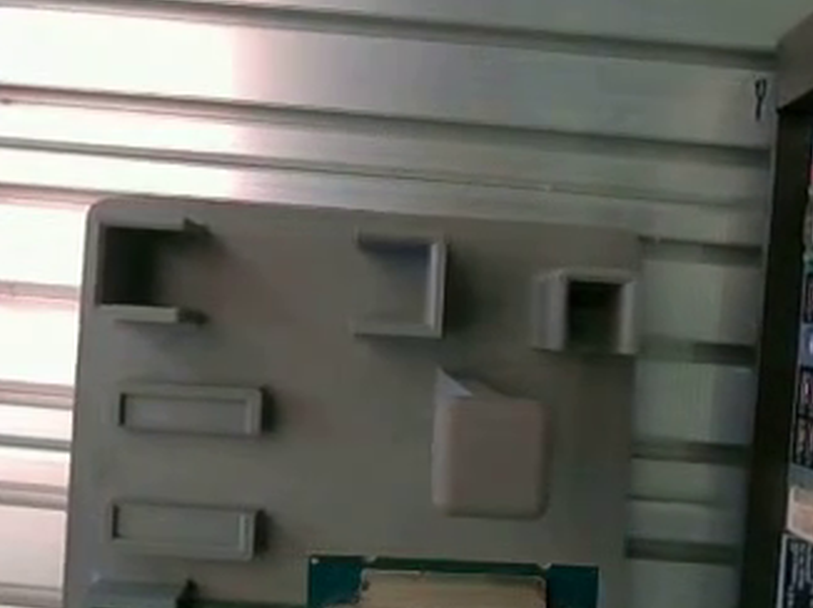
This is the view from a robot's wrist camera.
* **the grey fixture block at (x=487, y=452) measured width:** 3cm.
